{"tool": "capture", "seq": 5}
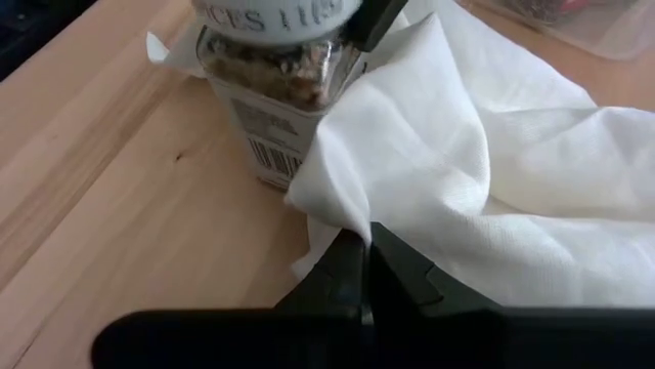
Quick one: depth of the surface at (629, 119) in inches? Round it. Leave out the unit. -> 6
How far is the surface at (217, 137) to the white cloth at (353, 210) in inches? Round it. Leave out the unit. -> 4
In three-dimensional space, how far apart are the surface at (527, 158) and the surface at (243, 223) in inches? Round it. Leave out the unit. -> 6
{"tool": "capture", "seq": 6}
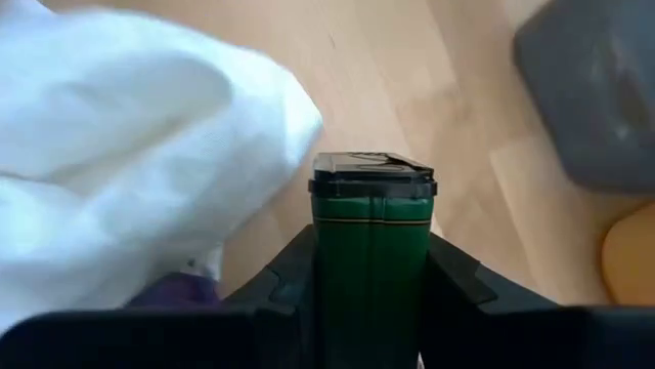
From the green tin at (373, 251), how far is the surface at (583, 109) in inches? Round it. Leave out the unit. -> 7
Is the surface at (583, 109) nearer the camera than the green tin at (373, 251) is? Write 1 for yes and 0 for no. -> 0
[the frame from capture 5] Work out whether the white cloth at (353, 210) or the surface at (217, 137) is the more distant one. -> surface at (217, 137)
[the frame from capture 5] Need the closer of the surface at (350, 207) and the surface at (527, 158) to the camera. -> surface at (350, 207)
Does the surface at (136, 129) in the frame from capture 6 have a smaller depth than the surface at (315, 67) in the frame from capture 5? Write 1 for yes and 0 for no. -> 0
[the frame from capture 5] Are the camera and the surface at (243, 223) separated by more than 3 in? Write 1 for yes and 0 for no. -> 1
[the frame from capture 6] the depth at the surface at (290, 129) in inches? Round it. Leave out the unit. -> 7
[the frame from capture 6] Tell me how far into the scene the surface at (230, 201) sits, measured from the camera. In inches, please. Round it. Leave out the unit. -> 6
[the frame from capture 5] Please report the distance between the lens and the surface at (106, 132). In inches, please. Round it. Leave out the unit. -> 7
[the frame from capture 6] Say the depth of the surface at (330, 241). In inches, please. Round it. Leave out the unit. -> 3
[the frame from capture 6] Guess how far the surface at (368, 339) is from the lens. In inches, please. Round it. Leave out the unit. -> 3
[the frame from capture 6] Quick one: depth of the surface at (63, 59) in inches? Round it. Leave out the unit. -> 5
